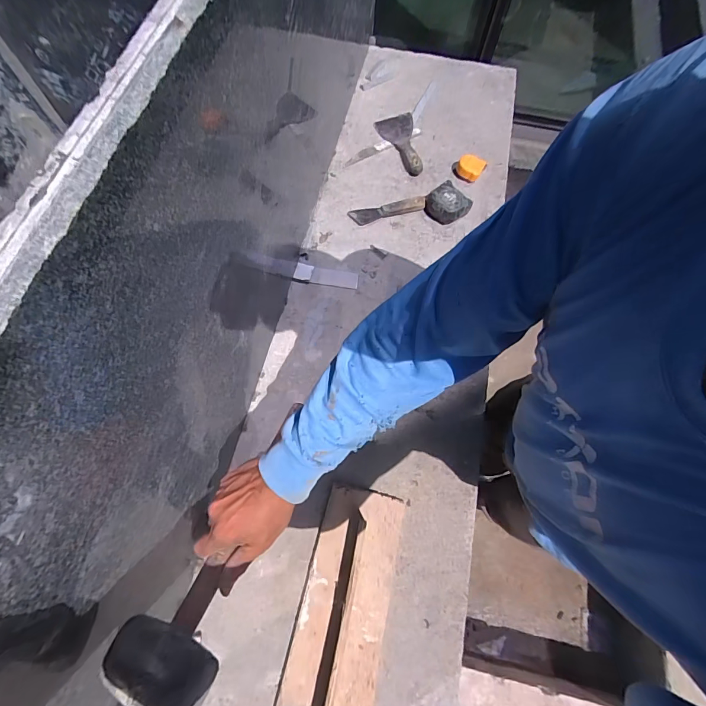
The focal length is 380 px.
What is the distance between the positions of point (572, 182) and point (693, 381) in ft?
0.429

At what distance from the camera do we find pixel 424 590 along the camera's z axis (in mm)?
605

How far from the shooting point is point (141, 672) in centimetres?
32.7

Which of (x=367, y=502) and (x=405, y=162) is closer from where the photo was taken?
(x=367, y=502)

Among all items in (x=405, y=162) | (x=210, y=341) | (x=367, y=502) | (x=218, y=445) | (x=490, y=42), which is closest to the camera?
(x=210, y=341)

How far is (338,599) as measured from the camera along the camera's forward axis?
58.0 centimetres

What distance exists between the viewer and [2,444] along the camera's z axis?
0.712 feet

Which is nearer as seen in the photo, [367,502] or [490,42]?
[367,502]

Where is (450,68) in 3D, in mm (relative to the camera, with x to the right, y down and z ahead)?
(276, -808, 1090)

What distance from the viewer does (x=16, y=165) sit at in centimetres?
157.7

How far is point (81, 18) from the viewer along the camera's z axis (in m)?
1.131

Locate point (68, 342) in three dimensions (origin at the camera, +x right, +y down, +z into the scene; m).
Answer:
(-0.187, -0.007, 0.248)

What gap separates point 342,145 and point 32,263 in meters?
0.892

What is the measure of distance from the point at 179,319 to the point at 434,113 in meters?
0.945

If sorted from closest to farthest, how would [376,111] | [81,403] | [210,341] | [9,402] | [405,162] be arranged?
[9,402] → [81,403] → [210,341] → [405,162] → [376,111]

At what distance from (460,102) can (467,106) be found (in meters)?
0.024

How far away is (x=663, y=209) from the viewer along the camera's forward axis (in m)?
0.199

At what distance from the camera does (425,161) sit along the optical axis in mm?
941

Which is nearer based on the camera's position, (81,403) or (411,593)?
(81,403)

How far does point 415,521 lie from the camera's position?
64.4 centimetres

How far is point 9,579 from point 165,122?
13.29 inches

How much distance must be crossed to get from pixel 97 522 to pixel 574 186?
43.6 cm

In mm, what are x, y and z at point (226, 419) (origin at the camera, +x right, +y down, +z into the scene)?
(-195, 102, 585)
